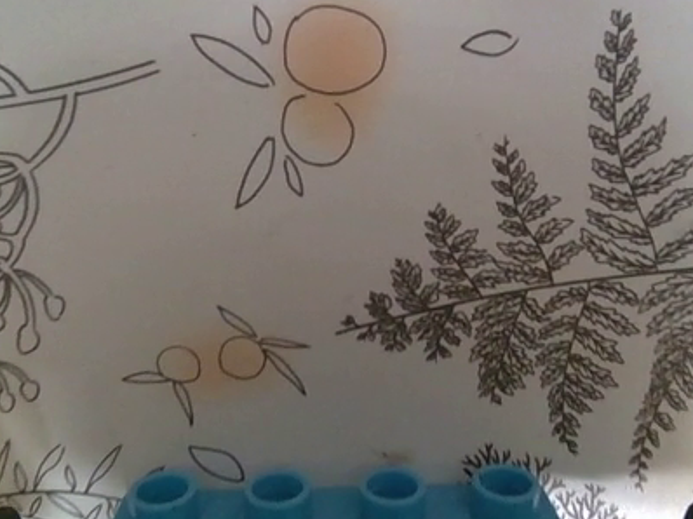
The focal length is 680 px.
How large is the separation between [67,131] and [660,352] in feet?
0.288

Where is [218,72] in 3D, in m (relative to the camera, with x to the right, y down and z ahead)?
(-0.016, -0.024, 0.086)

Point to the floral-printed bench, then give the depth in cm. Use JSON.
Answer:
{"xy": [298, 181], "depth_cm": 9.0}

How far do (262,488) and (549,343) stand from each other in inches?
1.82

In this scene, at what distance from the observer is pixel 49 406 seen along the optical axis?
9.6cm

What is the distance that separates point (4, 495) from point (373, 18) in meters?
0.087

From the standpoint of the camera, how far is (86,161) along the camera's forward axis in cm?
8.8

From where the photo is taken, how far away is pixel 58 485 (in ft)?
0.327

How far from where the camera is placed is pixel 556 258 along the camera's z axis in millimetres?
94

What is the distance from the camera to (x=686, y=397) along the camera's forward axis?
10.0 cm

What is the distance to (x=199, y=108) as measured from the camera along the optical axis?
0.087m

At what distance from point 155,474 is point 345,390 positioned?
0.098 ft

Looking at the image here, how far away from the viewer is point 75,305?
0.093 m

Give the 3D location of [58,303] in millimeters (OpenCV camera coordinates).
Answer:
(-40, 6, 93)

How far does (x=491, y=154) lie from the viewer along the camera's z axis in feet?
0.296
